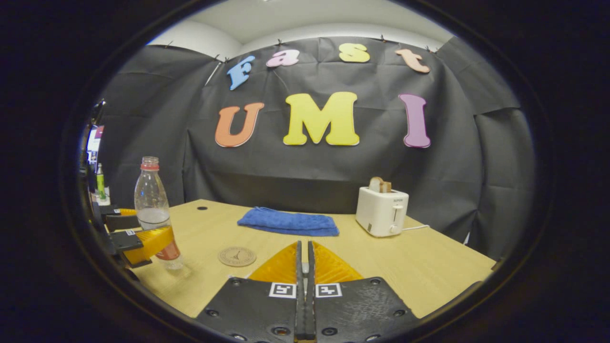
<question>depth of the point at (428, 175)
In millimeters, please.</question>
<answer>551 millimetres</answer>
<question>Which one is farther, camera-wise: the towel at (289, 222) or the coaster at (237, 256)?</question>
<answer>the towel</answer>
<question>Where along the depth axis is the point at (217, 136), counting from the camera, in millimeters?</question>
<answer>773 millimetres</answer>
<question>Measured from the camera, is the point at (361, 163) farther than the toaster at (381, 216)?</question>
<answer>yes</answer>
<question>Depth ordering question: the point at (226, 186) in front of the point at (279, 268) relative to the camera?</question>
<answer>no</answer>
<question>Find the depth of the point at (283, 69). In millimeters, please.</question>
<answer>731 millimetres</answer>
